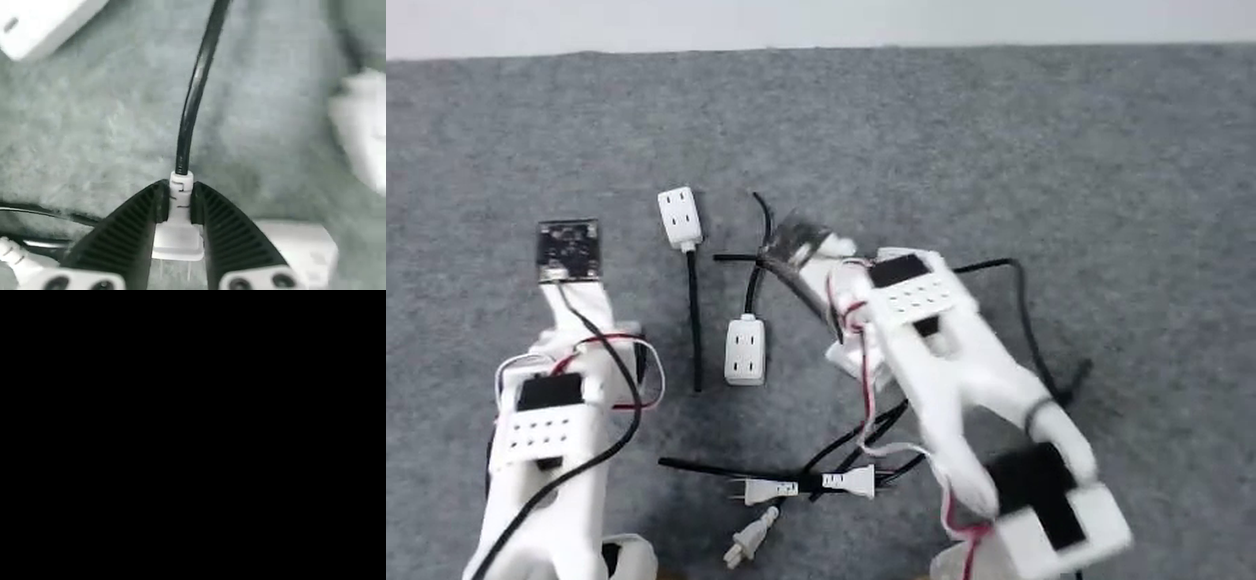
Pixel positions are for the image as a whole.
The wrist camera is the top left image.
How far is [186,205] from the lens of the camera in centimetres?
12.9

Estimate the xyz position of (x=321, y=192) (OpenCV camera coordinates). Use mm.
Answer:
(77, 29, 161)

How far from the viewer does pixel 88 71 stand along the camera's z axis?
129mm

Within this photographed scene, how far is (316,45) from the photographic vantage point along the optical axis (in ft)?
0.435

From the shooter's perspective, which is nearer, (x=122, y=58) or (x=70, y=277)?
(x=70, y=277)

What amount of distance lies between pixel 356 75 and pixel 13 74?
0.544 ft

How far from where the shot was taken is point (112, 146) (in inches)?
5.59

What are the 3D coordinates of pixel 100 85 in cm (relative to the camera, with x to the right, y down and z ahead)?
(-4.3, -2.7, 13.1)

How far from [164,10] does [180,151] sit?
0.063m

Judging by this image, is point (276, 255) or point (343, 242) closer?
point (276, 255)

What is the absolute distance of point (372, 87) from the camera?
0.413 ft

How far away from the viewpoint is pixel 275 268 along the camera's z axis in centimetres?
7.8

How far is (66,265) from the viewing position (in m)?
0.078

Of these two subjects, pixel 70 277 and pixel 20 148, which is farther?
pixel 20 148

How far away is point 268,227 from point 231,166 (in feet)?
0.134

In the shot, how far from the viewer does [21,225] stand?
154mm

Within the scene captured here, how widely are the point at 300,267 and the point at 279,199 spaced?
0.125ft
